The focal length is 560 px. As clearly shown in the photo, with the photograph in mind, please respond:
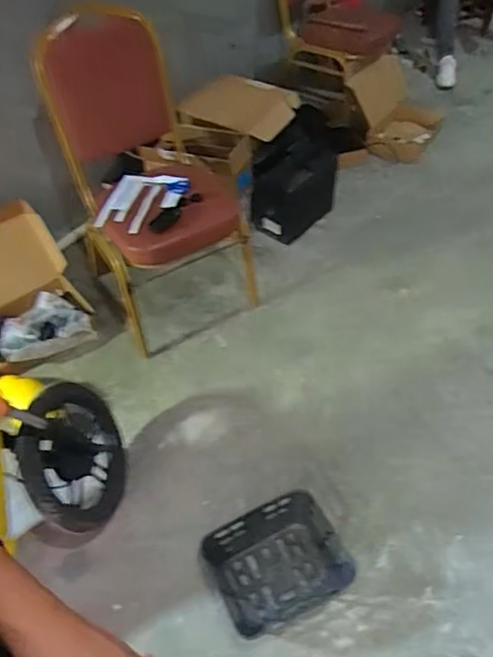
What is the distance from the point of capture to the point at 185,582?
1.365 m

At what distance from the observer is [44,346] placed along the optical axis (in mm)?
1841

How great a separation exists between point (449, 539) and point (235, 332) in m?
0.892

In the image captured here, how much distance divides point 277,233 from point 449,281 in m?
0.658

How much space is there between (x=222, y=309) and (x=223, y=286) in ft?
0.391

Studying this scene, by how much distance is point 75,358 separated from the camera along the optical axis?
181.2cm

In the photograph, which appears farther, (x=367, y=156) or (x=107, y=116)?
(x=367, y=156)

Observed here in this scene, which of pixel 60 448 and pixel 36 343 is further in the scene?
pixel 36 343

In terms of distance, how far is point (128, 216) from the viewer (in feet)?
5.452

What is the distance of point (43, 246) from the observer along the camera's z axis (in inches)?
76.39

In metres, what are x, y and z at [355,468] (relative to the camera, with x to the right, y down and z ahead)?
(0.304, 0.391, 1.552)

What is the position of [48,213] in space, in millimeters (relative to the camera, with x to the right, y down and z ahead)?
(-699, -407, 1976)

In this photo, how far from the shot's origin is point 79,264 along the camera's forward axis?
217.1 centimetres

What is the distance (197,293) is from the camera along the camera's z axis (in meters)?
2.080

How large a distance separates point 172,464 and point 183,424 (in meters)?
0.127

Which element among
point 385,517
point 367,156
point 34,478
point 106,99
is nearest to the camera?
point 34,478

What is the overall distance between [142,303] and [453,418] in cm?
112.2

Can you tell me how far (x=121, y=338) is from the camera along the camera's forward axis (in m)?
1.860

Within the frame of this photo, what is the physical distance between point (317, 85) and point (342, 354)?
4.486ft

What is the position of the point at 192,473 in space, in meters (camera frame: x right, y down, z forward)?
(-0.154, 0.411, 1.584)

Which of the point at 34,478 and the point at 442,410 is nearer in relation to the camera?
the point at 34,478

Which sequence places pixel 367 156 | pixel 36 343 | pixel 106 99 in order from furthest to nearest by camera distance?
pixel 367 156, pixel 36 343, pixel 106 99

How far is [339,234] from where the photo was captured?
6.900ft
